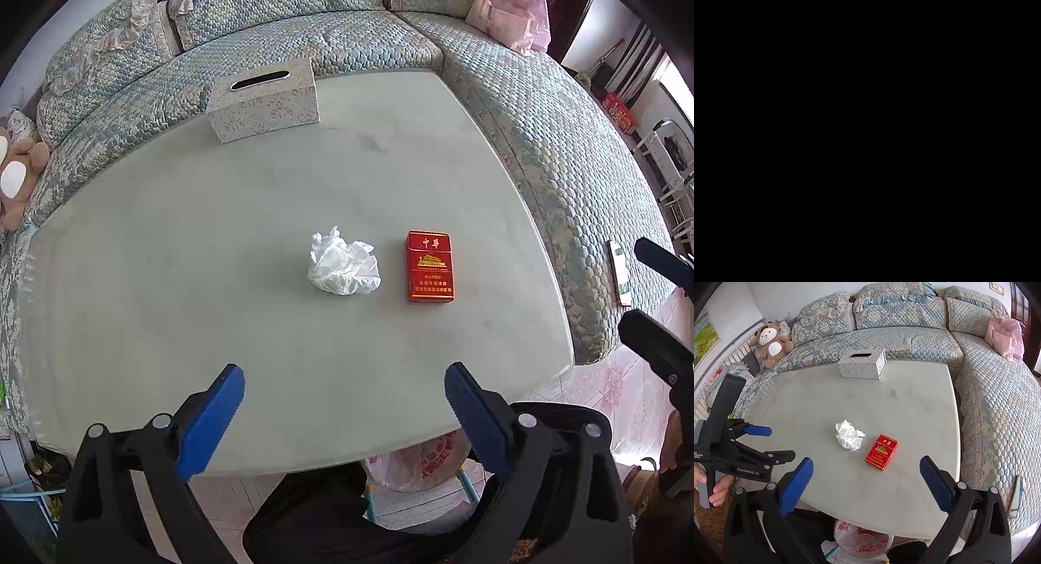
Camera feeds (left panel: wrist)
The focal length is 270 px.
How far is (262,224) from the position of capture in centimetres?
35.6

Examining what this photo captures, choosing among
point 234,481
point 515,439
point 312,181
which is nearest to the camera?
point 515,439

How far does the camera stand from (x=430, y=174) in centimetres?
37.0

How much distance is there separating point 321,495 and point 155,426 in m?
0.457

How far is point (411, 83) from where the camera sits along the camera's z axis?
42.2cm

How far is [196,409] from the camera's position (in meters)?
0.078

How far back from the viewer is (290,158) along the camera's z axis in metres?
0.381

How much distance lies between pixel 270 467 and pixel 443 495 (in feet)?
2.344

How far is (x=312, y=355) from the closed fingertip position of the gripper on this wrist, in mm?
197

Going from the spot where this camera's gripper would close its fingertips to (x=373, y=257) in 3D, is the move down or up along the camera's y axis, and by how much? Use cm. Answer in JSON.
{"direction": "up", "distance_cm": 7.7}

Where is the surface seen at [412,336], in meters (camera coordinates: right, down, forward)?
(0.085, 0.055, 0.321)

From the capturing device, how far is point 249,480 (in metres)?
0.685

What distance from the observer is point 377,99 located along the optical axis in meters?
0.410

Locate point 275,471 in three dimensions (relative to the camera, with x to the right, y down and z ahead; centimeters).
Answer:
(-9.2, 23.8, 28.8)

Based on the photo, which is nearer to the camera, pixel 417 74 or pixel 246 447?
pixel 246 447

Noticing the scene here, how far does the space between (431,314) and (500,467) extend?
0.277m

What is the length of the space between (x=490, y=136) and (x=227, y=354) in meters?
0.780

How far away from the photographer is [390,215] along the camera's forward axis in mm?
355

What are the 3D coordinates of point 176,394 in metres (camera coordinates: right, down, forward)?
(-0.242, 0.148, 0.308)

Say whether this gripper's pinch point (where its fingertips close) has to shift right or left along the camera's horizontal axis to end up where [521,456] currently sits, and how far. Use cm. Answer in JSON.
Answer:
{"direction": "right", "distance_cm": 5.0}

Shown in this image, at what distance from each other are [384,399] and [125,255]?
19.01 inches

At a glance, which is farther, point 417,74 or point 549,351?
point 417,74

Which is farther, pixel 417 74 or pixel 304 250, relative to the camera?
pixel 417 74

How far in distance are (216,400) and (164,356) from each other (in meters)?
0.321

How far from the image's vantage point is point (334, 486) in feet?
1.400

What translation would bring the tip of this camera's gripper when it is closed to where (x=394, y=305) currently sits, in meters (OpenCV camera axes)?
(0.064, -0.017, 0.199)

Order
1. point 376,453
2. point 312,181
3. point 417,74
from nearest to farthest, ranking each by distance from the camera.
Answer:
point 376,453 < point 312,181 < point 417,74
